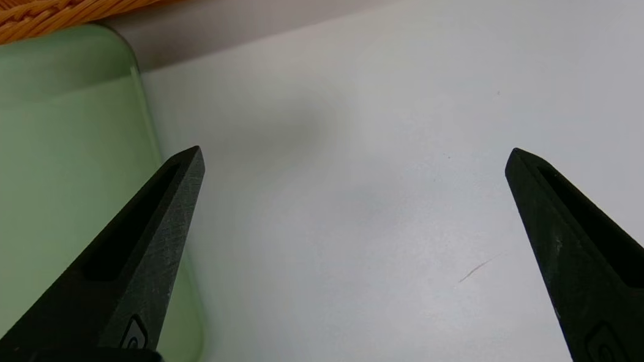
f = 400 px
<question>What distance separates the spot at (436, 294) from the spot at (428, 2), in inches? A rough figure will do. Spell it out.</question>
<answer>Eight inches.</answer>
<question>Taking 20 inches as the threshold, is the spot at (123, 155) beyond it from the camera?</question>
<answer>Nope.</answer>
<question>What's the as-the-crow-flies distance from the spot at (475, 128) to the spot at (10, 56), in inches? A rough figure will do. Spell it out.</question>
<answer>Fourteen inches.</answer>
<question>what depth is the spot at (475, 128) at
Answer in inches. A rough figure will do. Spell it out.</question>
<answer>Eleven inches.</answer>
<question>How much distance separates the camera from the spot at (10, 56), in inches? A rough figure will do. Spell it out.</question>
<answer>Eleven inches.</answer>
